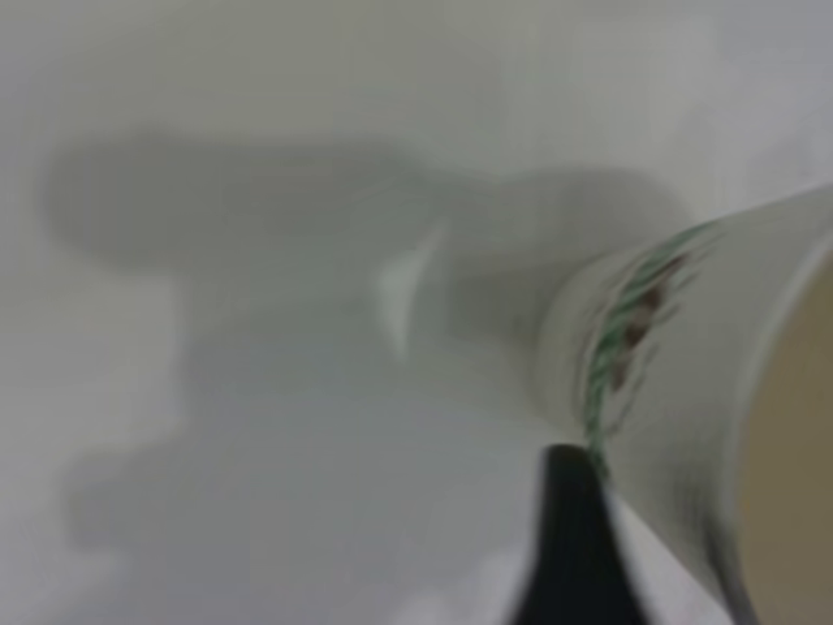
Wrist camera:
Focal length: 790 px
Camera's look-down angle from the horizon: 79 deg
